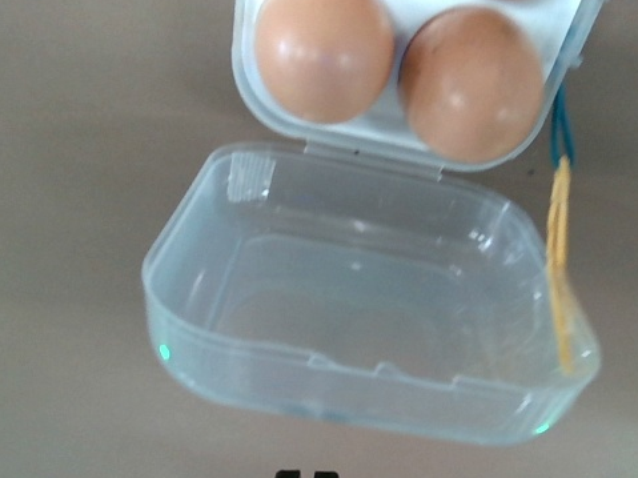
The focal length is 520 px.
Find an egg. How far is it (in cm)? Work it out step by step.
Pixel: (325, 35)
Opposite edges: (255, 53), (393, 53)
Span in pixels = 393 - 255 = 138 px
Actual span ≈ 4.1 cm
Distance from the camera = focal length * actual span / span in pixels = 520 * 4.1 / 138 = 15.4 cm
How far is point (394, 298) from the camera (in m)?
0.19
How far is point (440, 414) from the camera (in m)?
0.11
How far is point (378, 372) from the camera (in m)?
0.11
